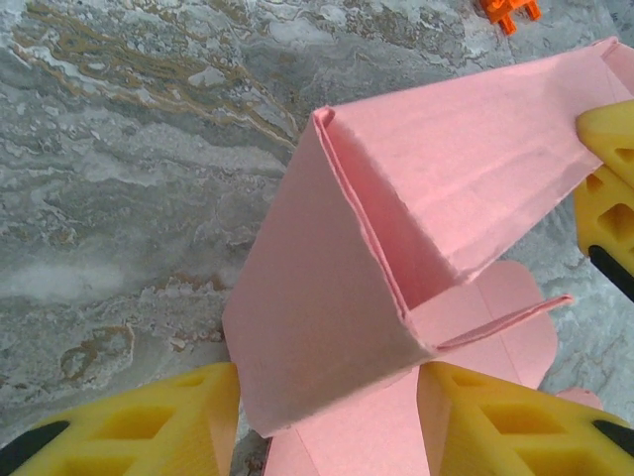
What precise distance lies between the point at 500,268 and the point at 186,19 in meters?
0.22

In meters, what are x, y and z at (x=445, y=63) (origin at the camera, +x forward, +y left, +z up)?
(0.266, -0.085, 0.120)

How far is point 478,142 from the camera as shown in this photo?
87mm

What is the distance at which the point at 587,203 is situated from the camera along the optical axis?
124 millimetres

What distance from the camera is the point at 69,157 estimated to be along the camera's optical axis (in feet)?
0.42

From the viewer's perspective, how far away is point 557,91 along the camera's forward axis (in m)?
0.11

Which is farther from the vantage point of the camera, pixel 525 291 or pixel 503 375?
pixel 525 291

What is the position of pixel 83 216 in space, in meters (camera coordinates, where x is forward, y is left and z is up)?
(0.128, 0.079, 0.007)

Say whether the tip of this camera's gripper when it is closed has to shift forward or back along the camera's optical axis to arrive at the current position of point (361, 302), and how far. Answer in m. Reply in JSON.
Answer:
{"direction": "back", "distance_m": 0.023}

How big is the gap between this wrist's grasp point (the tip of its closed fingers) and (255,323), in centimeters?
3.3

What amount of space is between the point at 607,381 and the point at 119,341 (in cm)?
34.3

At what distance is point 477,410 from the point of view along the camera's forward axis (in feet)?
0.22

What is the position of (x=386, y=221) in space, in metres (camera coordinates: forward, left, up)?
(0.070, -0.012, 0.003)

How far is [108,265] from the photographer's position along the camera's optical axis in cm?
12.9

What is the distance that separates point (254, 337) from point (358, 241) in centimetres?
6.5

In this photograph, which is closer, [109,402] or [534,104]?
[109,402]

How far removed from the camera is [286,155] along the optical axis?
0.18 meters

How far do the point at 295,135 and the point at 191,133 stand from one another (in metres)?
0.05

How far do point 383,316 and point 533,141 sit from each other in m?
0.07

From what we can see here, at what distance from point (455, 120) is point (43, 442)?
0.10 meters

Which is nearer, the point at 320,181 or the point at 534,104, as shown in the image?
the point at 320,181

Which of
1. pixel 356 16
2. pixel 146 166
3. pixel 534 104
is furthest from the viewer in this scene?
pixel 356 16

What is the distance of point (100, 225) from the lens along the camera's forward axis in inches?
5.14

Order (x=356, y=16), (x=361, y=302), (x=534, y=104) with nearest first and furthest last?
(x=361, y=302) < (x=534, y=104) < (x=356, y=16)

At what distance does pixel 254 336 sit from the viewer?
11.8 cm

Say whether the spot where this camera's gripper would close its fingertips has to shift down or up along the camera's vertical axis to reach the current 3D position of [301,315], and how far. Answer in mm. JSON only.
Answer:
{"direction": "up", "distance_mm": 17}

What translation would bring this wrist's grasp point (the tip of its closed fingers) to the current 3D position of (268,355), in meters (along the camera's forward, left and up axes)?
(0.018, 0.016, 0.002)
